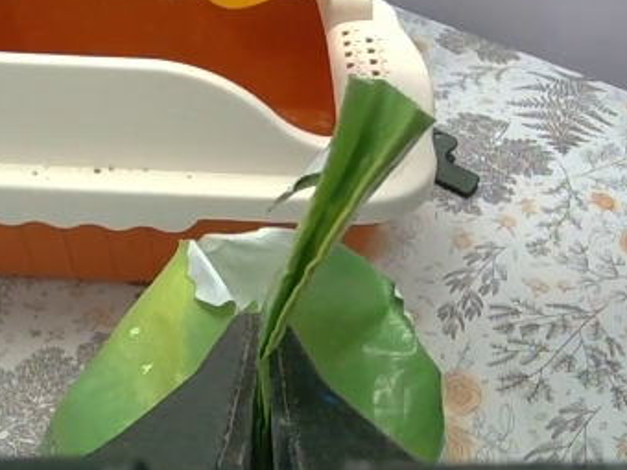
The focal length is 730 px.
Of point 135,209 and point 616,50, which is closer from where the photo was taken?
point 135,209

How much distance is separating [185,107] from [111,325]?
0.157 m

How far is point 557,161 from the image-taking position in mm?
637

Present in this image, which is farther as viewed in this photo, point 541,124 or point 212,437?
point 541,124

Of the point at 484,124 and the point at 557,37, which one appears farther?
the point at 557,37

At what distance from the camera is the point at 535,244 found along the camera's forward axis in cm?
54.8

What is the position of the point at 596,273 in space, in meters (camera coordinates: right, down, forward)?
(0.203, 0.028, 0.531)

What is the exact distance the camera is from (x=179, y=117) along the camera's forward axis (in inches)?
14.72

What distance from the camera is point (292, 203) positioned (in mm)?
383

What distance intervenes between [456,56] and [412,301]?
1.209 ft

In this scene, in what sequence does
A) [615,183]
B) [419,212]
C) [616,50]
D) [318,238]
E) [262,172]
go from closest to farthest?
1. [318,238]
2. [262,172]
3. [419,212]
4. [615,183]
5. [616,50]

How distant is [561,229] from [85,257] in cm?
35.4

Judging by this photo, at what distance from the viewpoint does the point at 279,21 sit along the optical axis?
585 mm

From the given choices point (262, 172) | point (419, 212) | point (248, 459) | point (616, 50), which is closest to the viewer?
point (248, 459)

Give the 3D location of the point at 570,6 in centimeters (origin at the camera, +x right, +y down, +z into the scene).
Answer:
(27.1, -24.1, 78.1)

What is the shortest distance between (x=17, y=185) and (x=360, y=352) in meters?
0.248

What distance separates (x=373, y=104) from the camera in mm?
100

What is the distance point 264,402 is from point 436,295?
0.410 meters

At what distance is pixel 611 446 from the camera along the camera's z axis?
0.420m

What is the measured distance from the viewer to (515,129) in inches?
26.28

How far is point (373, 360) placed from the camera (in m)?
0.193

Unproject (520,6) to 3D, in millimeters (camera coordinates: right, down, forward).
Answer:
(227, -251, 812)

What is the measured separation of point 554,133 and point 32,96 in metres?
0.473
